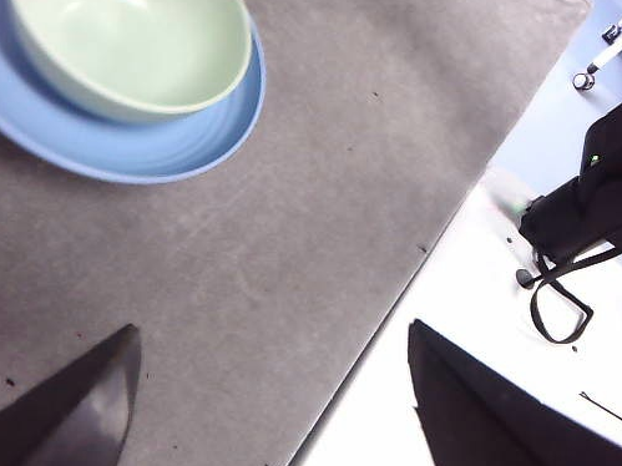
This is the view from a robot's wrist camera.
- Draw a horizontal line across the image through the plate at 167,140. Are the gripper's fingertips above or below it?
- Below.
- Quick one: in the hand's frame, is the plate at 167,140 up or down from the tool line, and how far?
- Down: 3.1 cm.
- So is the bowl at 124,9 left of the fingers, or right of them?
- Left.
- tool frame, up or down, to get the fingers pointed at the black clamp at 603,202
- Down.
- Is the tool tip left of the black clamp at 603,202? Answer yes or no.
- Yes.
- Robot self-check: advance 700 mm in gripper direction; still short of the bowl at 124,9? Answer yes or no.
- No.
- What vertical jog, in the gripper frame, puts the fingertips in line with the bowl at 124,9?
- Up: 5.7 cm.
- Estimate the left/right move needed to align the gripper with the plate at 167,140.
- Left: 8.0 cm.
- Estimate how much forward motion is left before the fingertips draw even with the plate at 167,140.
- 29.7 cm.
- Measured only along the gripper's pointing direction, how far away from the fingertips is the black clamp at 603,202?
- 31.9 cm.
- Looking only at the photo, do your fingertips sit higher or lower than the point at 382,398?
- Higher.
